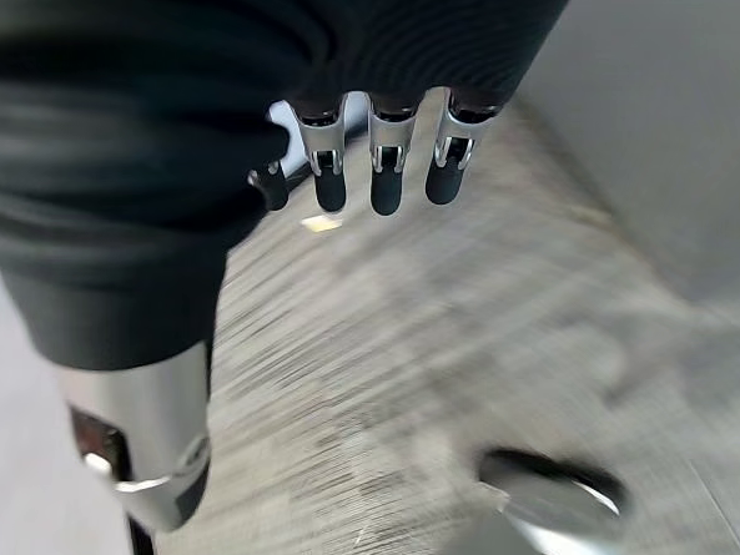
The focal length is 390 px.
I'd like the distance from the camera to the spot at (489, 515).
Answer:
approx. 20.9 in
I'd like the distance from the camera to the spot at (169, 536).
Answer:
approx. 30.5 in
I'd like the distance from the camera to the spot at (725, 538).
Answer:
approx. 16.8 in
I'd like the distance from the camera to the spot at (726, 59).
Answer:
approx. 8.1 in
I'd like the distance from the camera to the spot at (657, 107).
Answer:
approx. 10.8 in
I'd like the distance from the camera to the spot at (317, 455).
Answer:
approx. 26.2 in
